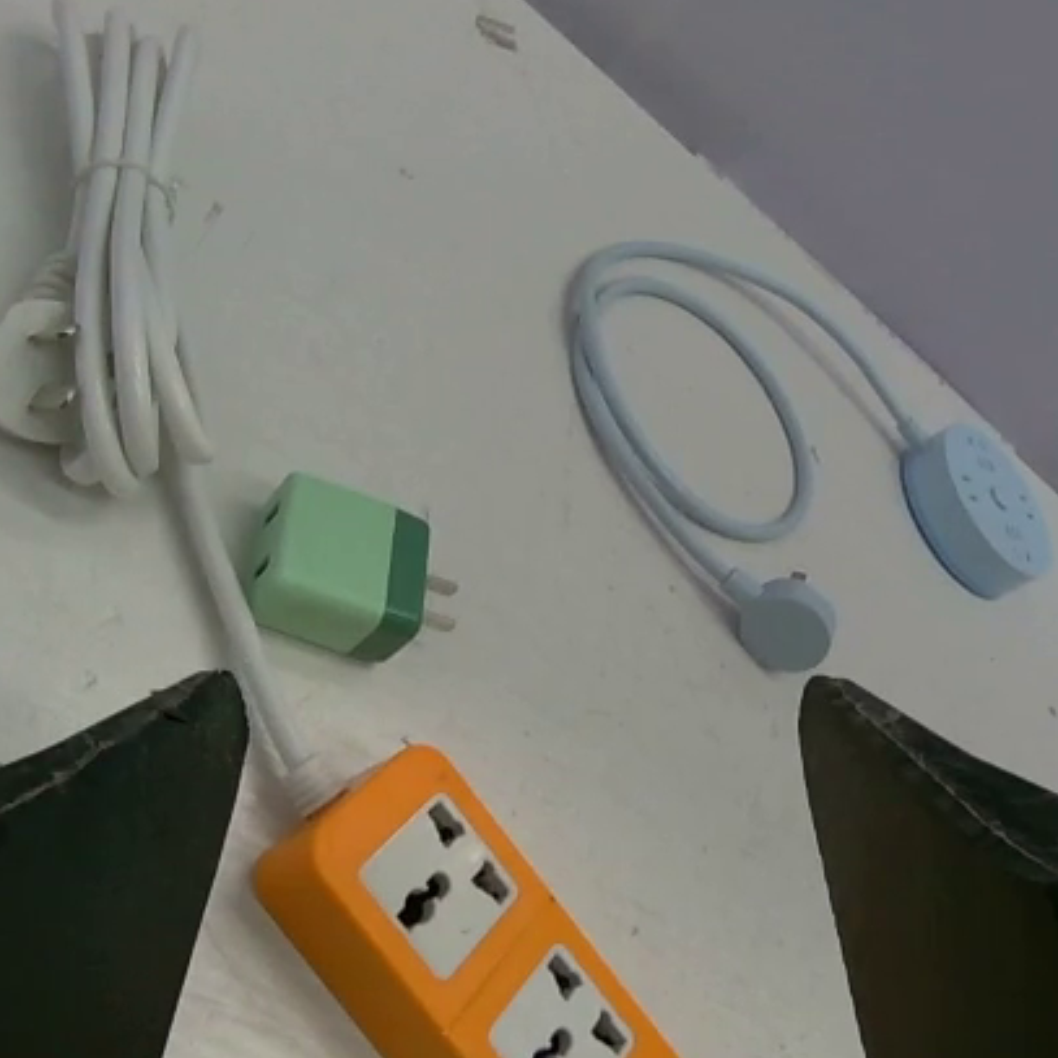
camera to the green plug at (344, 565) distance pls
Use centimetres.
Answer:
around 27.8 centimetres
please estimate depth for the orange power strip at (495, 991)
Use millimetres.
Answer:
around 244 millimetres
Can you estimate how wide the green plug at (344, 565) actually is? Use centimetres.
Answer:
around 5.0 centimetres
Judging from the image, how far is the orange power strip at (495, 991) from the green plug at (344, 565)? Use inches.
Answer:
around 4.6 inches
